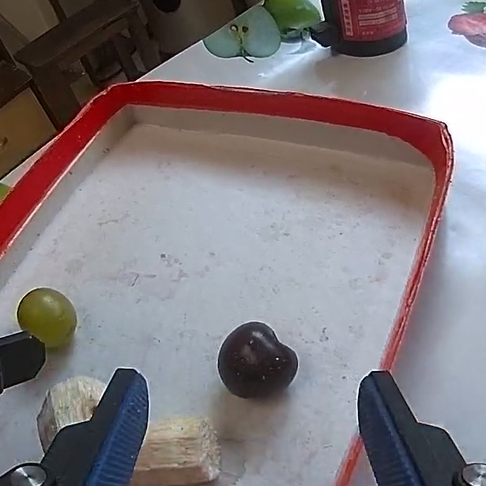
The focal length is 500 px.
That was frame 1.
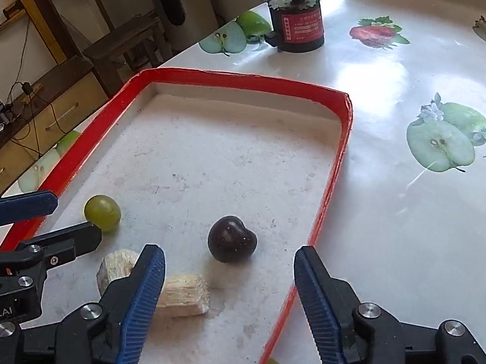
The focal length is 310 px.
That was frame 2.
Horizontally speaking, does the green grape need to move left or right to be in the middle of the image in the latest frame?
Right
